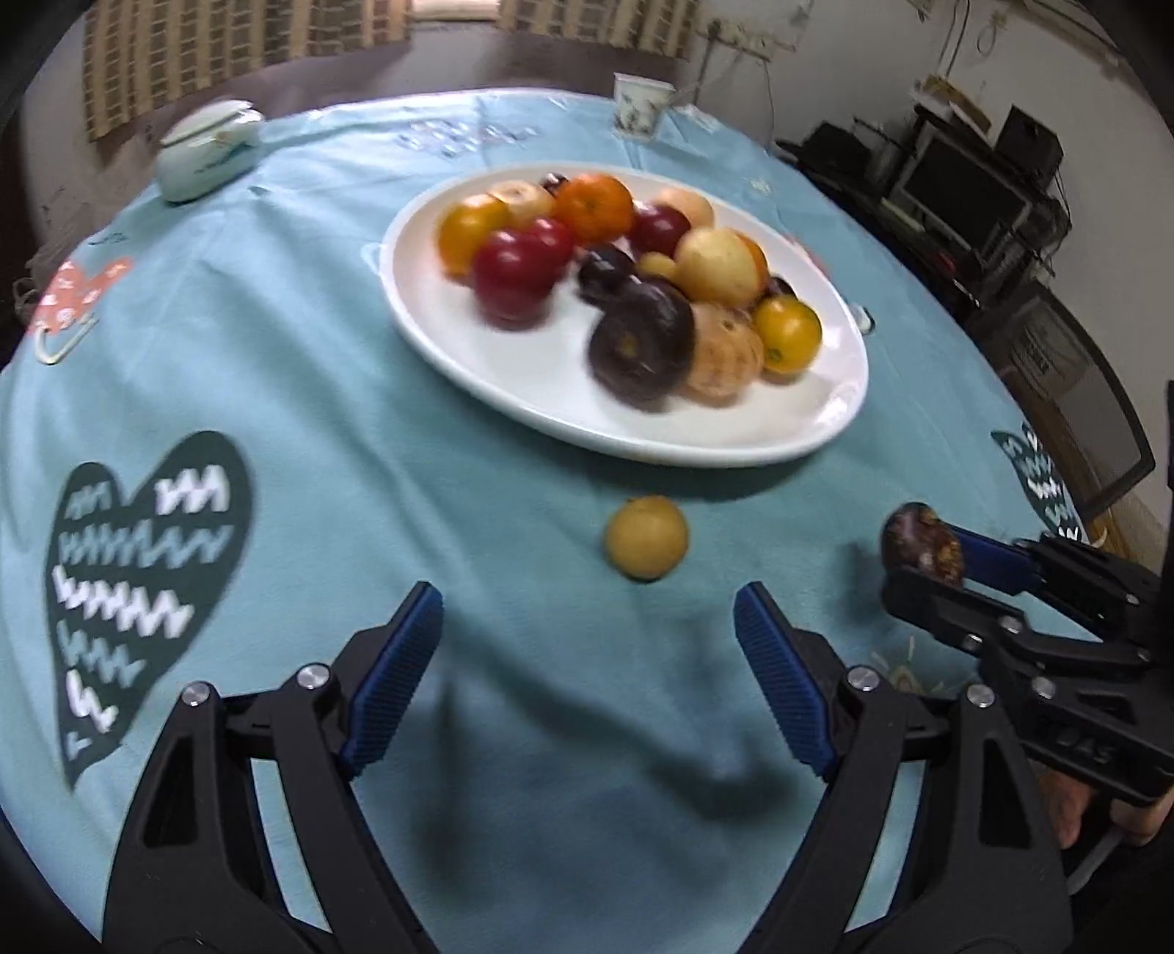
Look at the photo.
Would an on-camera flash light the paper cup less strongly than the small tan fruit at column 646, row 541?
yes
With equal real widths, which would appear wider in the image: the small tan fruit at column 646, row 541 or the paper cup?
the small tan fruit
